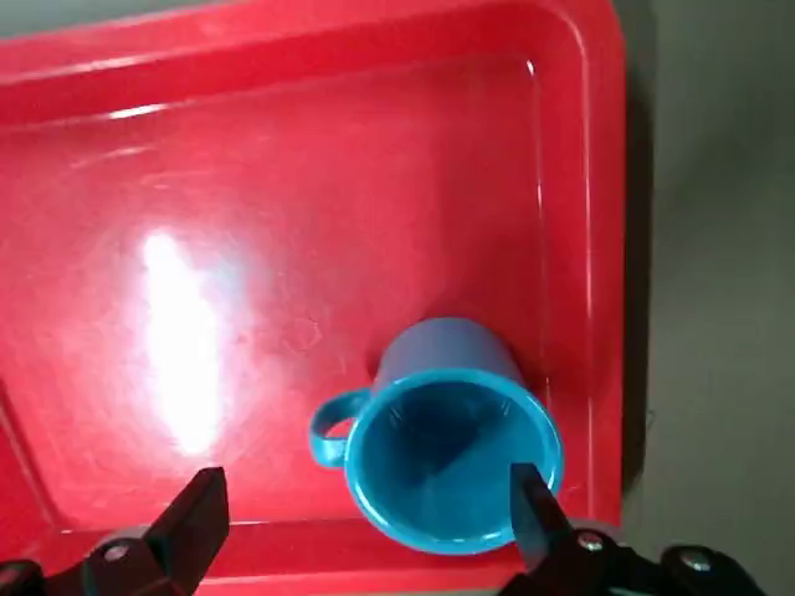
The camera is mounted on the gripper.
Determine whether the red tray at (249, 225) or the blue cup at (446, 453) is closer to the gripper's fingertip. Closer one's the blue cup.
